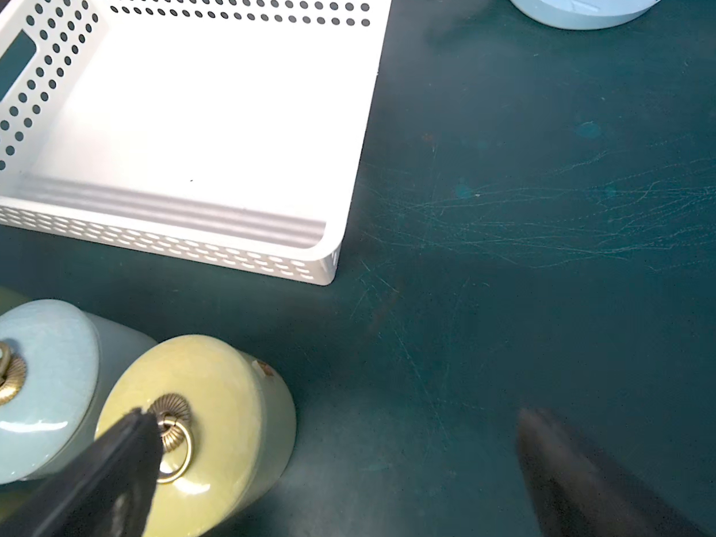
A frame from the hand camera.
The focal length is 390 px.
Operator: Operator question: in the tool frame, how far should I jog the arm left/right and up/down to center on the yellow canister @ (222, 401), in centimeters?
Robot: 5.2 left, then 6.2 down
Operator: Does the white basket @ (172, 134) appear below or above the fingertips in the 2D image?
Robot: Above
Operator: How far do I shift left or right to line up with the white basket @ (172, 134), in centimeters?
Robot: 15.6 left
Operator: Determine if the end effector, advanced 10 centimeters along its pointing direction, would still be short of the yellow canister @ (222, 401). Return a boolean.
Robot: False
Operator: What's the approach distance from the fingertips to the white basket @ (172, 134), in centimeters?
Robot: 30.6
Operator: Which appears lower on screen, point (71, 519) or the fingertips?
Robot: Point (71, 519)
